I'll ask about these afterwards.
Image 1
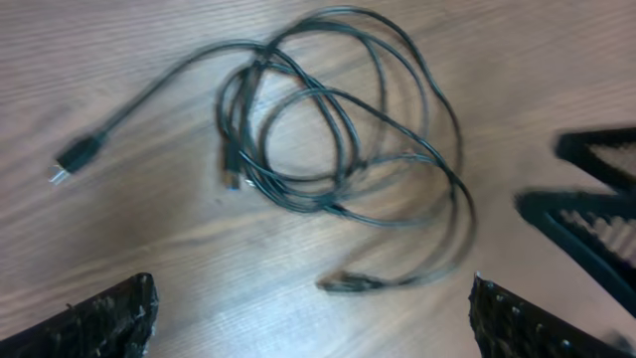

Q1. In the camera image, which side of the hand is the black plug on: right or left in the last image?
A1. Left.

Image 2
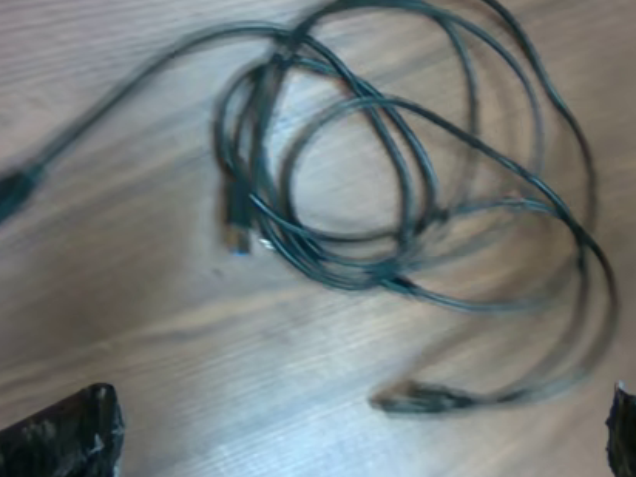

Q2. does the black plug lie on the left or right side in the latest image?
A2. Left.

